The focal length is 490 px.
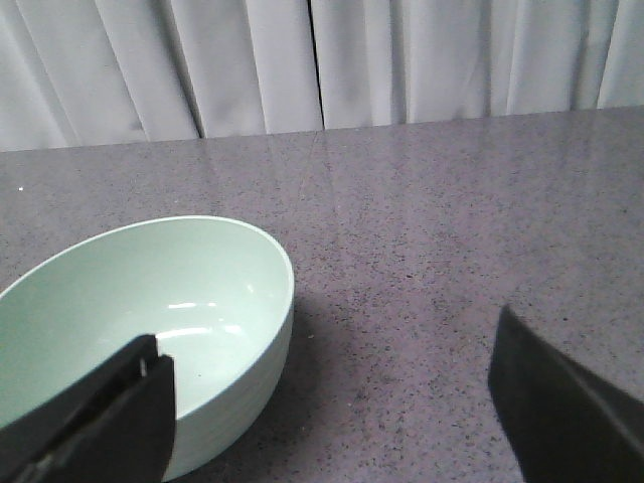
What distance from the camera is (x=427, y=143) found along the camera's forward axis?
26.54 inches

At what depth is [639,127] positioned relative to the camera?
0.638 metres

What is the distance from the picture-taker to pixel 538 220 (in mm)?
493

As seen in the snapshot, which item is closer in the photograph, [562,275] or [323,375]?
[323,375]

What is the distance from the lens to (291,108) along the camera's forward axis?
0.742m

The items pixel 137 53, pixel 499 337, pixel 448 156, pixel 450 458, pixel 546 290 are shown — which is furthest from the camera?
pixel 137 53

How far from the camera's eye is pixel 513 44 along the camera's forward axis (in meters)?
0.661

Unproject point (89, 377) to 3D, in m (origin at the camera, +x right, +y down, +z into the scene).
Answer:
(-0.042, 0.027, 0.092)

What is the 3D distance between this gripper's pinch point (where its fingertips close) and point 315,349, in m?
0.276

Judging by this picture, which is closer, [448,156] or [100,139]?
[448,156]

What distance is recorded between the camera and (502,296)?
1.350 ft

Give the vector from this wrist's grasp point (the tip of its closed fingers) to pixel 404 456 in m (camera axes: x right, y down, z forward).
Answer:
(0.049, 0.107, 0.189)

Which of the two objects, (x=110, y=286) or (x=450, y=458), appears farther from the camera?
(x=110, y=286)

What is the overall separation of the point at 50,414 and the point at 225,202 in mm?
528

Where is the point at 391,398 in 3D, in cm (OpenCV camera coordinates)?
(5.0, 11.6, 34.1)

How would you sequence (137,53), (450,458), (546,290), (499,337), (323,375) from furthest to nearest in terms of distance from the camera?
(137,53), (546,290), (323,375), (450,458), (499,337)

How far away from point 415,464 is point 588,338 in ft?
0.541

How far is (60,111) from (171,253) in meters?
0.519

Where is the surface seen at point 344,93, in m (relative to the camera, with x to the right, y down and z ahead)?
(0.037, -0.199, 0.722)

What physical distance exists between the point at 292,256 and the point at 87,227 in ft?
0.870

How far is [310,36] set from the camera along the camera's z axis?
26.84 inches

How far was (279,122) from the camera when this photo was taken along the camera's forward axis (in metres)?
0.758

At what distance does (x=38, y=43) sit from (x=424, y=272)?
25.13 inches

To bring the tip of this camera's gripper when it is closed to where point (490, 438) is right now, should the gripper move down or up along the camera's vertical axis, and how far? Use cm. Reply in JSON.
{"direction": "down", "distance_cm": 9.7}

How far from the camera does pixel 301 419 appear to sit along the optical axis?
0.336 m

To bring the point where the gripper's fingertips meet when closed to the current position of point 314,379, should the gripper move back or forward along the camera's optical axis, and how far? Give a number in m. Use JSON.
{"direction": "forward", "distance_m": 0.245}

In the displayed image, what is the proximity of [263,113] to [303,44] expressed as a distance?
0.124 metres
